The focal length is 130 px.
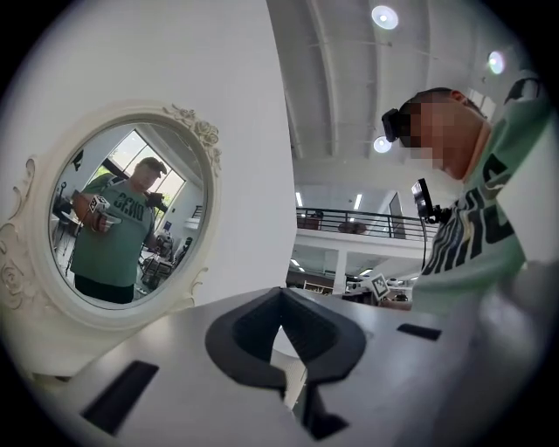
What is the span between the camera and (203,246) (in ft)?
1.479

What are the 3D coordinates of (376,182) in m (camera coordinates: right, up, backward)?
(3.801, 1.609, -4.276)

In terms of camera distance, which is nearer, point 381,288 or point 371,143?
point 381,288

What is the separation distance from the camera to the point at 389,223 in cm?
340.8

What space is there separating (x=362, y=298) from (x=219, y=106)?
86.4 cm

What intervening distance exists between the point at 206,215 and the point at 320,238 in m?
3.487

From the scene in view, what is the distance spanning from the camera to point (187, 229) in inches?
16.44

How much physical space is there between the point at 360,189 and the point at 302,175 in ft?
8.089

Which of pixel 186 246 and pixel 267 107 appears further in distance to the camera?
pixel 267 107

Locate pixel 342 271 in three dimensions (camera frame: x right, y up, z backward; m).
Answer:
(1.574, -1.180, -2.926)

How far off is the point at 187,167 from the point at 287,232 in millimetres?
1311

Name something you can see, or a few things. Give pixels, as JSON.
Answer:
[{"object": "oval mirror", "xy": [122, 219]}]

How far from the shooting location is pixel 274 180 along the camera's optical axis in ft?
3.448

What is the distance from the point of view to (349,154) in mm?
4426

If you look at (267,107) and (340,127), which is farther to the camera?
(340,127)

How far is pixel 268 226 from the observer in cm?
102.3

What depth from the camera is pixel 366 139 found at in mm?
3739

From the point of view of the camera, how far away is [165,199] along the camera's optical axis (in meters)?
0.339
